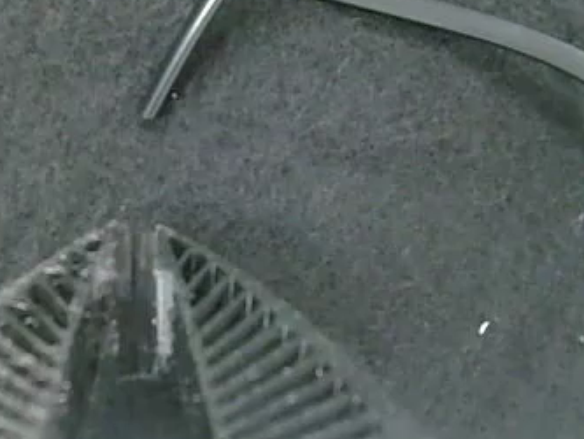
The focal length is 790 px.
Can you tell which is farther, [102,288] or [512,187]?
[512,187]

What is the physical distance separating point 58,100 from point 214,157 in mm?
31

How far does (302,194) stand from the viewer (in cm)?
15.5

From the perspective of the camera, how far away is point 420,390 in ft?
0.533

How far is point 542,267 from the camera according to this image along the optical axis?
169 millimetres

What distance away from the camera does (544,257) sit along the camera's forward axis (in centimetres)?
16.9

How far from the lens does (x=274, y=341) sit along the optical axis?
0.110 m

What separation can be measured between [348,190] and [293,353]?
0.056 metres

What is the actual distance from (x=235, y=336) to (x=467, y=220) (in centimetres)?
7.0

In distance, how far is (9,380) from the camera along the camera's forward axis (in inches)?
3.88

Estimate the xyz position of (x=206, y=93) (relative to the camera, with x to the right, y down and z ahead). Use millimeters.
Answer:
(-16, -24, 150)

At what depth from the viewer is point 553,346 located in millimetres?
170

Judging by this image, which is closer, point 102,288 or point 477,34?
point 102,288

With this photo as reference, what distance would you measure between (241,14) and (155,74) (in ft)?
0.068

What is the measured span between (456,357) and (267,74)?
6.8cm

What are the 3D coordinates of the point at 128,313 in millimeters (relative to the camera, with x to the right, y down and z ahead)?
(-27, 15, 130)

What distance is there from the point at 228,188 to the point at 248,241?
0.035ft

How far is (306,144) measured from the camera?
0.509 feet

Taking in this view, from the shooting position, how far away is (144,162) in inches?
5.79

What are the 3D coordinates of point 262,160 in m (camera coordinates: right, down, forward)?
(-0.006, -0.011, 0.153)
